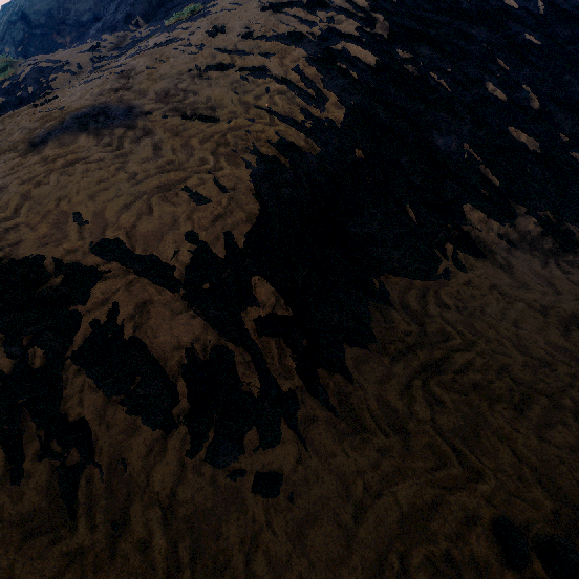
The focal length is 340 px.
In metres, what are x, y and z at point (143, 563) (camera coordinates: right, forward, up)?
(-0.78, 1.81, -1.45)

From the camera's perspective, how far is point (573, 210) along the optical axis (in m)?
5.36

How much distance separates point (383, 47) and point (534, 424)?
6.75 meters

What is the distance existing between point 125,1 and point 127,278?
17938 millimetres

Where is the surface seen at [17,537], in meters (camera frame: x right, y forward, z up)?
(-1.50, 1.83, -1.36)

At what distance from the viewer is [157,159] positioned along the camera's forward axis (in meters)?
3.70

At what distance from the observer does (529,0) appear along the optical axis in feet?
25.7

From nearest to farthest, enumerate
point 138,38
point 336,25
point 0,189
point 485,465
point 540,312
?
point 485,465
point 0,189
point 540,312
point 336,25
point 138,38

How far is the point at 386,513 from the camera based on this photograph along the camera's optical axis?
7.20 feet

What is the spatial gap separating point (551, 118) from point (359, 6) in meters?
4.46

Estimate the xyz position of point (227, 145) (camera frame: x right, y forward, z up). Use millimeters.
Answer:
(-756, 3924, 1732)

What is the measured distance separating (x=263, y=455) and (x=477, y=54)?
27.6 ft

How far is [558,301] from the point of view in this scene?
4.12 meters

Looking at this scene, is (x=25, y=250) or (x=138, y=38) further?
(x=138, y=38)

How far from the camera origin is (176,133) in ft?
13.5

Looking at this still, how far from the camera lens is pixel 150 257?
2787 millimetres

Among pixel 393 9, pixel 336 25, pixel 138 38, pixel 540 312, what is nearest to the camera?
pixel 540 312

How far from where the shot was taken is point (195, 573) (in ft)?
5.92

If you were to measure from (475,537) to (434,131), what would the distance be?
5.42 meters

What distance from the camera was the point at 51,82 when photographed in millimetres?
9986

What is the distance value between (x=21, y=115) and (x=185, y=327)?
19.5 ft

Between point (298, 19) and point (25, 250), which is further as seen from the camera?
point (298, 19)
